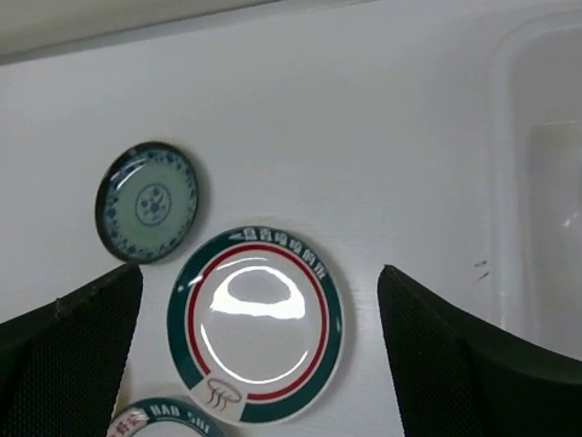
Distance between pixel column 501, row 153 and pixel column 265, row 254 please
In centimetres, please. 25.6 cm
Distance between pixel column 355, row 378 and pixel column 368, row 47 please
In centimetres, please. 34.0 cm
Distance between pixel column 28, row 294 and pixel column 132, row 76 please
In centimetres, please. 32.2 cm
At what distance from the camera does pixel column 132, row 76 appear? In centimetres, please. 62.1 cm
Is pixel column 28, row 294 less than 100 cm away from where the picture was taken? Answer yes or no. Yes
What depth does the camera see pixel column 265, row 254 at? In centimetres, please. 49.9 cm
